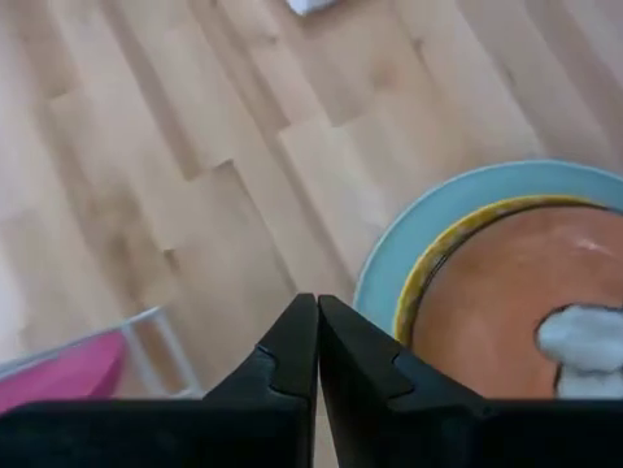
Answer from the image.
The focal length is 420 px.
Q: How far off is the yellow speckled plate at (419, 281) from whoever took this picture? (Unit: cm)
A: 30.9 cm
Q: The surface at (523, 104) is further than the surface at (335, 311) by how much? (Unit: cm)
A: 24.8 cm
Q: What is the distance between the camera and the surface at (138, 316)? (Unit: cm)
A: 34.3 cm
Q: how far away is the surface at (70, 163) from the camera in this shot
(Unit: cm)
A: 35.6 cm
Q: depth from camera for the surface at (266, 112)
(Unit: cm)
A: 35.1 cm
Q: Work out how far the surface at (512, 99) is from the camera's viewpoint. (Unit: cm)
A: 34.3 cm
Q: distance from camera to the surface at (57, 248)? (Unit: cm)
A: 35.1 cm
